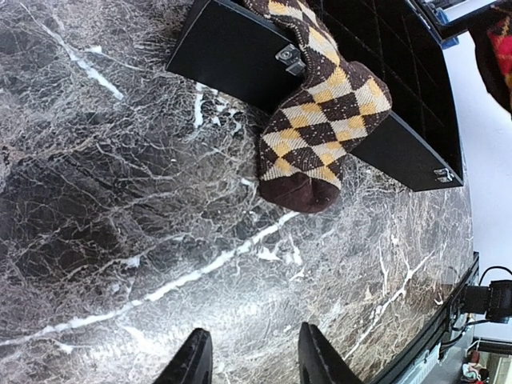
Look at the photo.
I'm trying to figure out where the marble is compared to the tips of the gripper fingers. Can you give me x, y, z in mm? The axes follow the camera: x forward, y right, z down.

(62, -67, -27)

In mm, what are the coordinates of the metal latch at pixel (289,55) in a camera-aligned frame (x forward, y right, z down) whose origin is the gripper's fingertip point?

(47, 20, -131)

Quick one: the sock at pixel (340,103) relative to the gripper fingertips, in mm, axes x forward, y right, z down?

(72, 56, -111)

